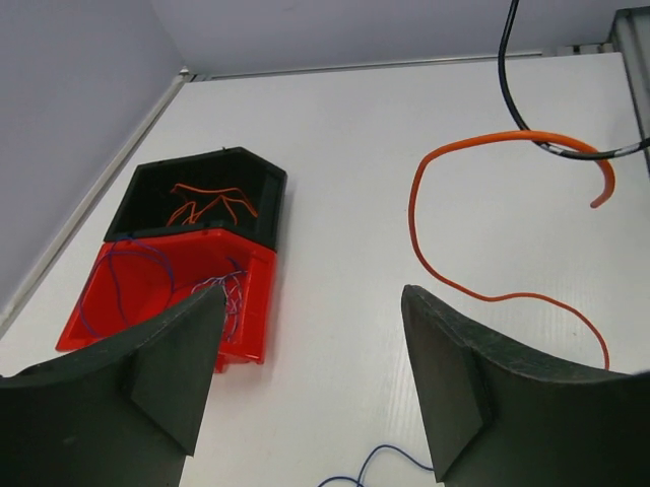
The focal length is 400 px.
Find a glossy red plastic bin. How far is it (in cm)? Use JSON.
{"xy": [199, 256], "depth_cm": 40.8}
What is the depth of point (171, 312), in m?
0.112
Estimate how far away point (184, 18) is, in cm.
71.0
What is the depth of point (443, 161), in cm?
48.0
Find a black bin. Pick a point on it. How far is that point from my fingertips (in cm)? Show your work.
Where the fingertips would meet: pixel (312, 292), depth ≈ 14.9 cm
Black bin: pixel (186, 182), depth ≈ 49.2 cm
Forward = object depth − fingertip depth = 49.2 − 14.9 = 34.3 cm
Right of the fingertips ≈ -17.0 cm
Down from the fingertips ≈ -10.0 cm
Straight-line distance = √(forward² + right² + down²) = √(34.3² + (-17.0)² + (-10.0)²) = 39.6 cm
